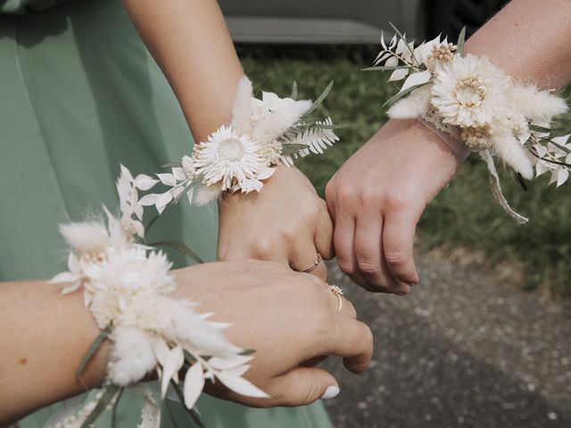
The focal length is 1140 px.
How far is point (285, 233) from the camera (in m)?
0.782
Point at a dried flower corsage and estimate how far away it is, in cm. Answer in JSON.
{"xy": [142, 313], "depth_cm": 64.0}
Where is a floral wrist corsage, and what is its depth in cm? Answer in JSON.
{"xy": [246, 147], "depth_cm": 79.4}
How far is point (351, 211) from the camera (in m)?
0.796
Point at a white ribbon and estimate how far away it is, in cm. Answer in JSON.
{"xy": [499, 188], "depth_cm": 80.1}
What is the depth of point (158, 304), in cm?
64.2
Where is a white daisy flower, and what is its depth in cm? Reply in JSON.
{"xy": [125, 281], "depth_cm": 64.5}
